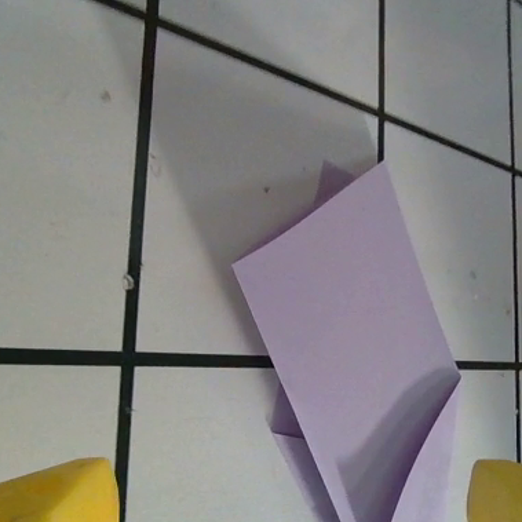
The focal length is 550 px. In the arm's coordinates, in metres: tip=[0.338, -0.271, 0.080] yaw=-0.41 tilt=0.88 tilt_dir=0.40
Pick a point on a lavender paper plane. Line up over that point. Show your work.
Lavender paper plane: at (332, 287)
Spot straight below the gripper: (126, 439)
Error right in the image ~ 0.074 m
Error up in the image ~ 0.048 m
Image right, in the arm's axes = (cos(yaw), sin(yaw)) = (cos(-0.41), sin(-0.41)) = (0.917, -0.399)
Image up, in the arm's axes = (-sin(yaw), cos(yaw)) = (0.399, 0.917)
Move = error right * image right + error up * image up = 0.074 * (0.917, -0.399) + 0.048 * (0.399, 0.917) = (0.087, 0.014) m
Goal = tip + move = (0.338, -0.271) + (0.087, 0.014) = (0.425, -0.257) m
Length of the move = sqrt(0.087**2 + 0.014**2) = 0.088 m
Lined up to begin with (within 0.02 m)? 0.088 >= 0.02, so no
